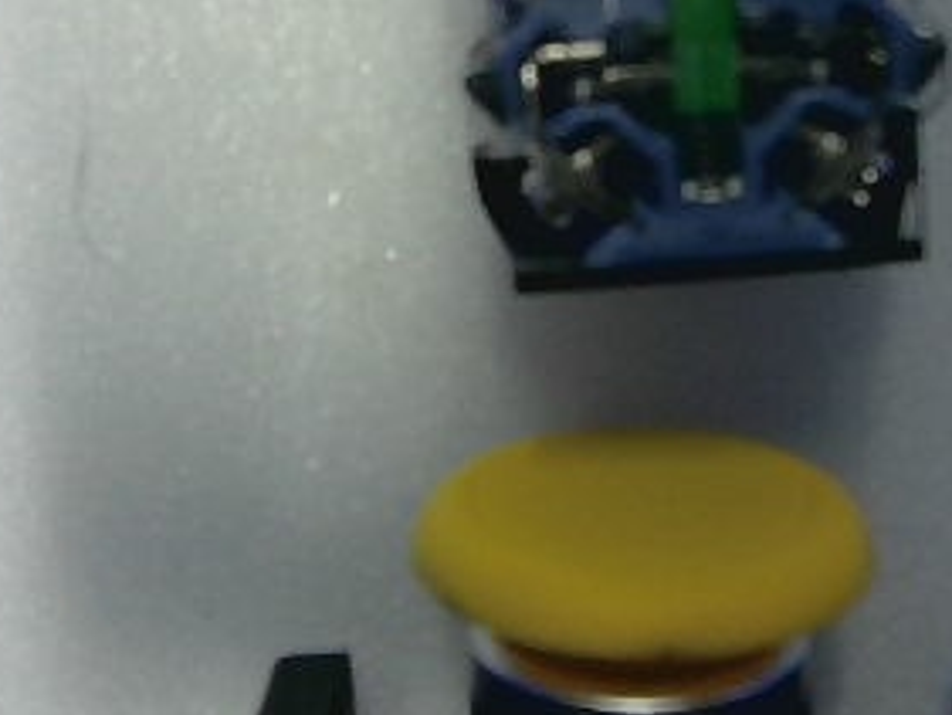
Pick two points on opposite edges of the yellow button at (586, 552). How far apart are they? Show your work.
True size ≈ 3.9 cm
Edge pixels: (411, 552), (872, 552)
Size in the image = 872 − 411 = 461 px
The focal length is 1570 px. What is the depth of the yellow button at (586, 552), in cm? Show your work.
Depth = focal length × true size ÷ size in the image = 1570 × 3.9 ÷ 461 = 13.3 cm
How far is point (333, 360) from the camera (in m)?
0.153
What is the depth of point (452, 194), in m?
0.151
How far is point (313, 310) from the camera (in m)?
0.152
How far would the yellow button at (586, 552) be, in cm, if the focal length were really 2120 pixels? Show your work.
Depth = focal length × true size ÷ size in the image = 2120 × 3.9 ÷ 461 = 17.9 cm
